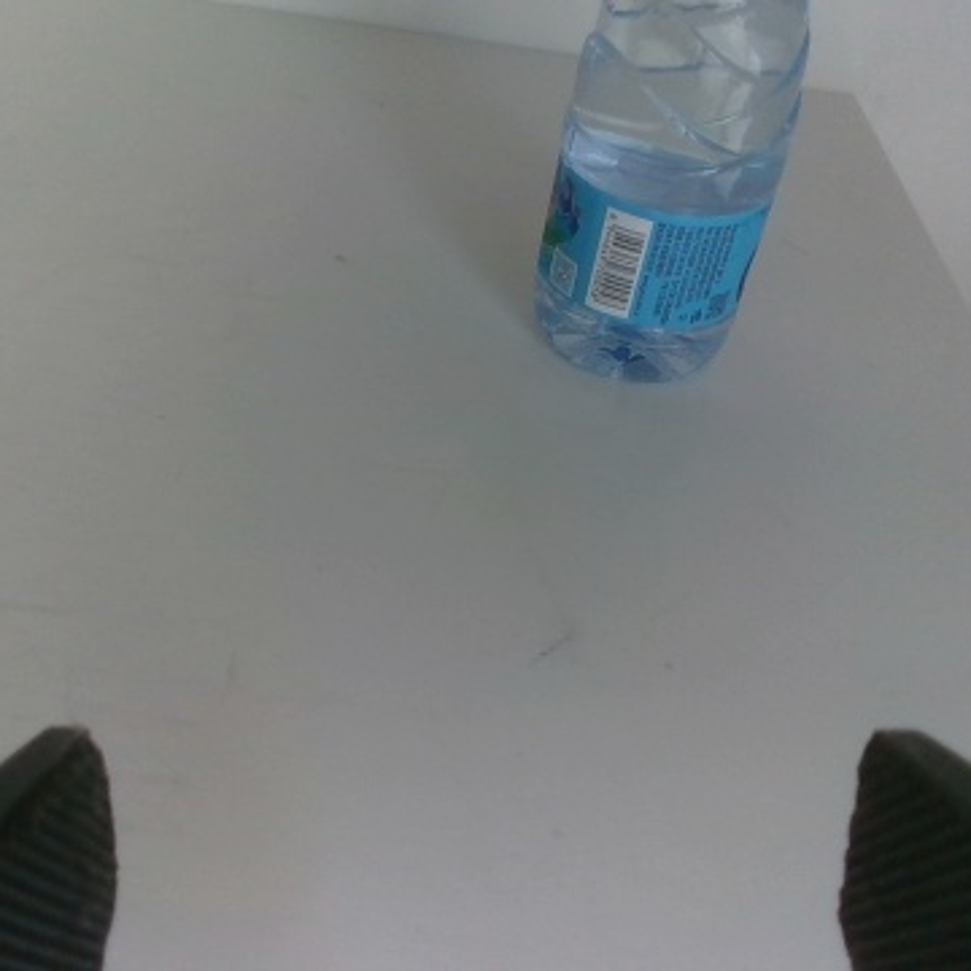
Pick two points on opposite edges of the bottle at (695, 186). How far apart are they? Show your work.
Actual size: about 6.1 cm
Edges: (563, 161), (769, 200)
Size in pixels = sqrt((769 - 563)^2 + (200 - 161)^2) = 210 px
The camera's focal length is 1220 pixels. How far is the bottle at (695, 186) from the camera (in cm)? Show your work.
Distance = focal length * actual size / size in pixels = 1220 * 6.1 / 210 = 35.4 cm
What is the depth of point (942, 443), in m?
0.392
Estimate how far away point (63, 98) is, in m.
0.487
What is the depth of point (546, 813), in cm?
27.0
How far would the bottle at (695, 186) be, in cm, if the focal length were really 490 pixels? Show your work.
Distance = focal length * actual size / size in pixels = 490 * 6.1 / 210 = 14.2 cm
